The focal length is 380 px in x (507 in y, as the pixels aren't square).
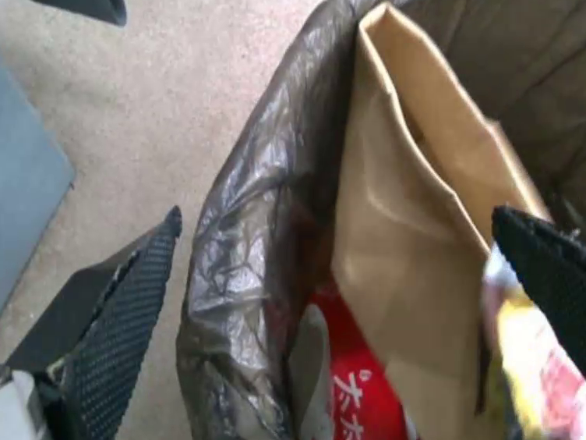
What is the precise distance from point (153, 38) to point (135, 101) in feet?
0.228

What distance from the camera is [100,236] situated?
1.307ft

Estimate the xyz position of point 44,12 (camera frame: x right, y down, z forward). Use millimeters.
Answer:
(-304, -191, 470)

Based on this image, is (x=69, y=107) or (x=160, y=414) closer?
(x=160, y=414)

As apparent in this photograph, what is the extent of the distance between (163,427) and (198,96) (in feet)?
0.884

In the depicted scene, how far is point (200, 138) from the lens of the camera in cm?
43.9

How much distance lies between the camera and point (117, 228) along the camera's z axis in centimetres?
40.3

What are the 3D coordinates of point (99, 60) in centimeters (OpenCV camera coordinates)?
(-22.9, -14.2, 45.7)

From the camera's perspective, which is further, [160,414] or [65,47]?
[65,47]

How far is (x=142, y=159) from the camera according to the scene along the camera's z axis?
0.426 metres

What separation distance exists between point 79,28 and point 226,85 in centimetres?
18.7

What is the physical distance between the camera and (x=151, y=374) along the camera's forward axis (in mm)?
366

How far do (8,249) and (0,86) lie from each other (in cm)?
11.6

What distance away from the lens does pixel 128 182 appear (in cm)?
41.7

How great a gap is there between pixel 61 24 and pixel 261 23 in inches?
9.52

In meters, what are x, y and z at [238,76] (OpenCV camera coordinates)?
(-0.066, -0.131, 0.465)

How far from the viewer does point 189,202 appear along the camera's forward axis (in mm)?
417

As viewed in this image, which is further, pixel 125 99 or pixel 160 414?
pixel 125 99

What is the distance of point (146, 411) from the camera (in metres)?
0.358

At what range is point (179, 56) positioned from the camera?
0.467 m

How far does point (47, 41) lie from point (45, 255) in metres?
0.203
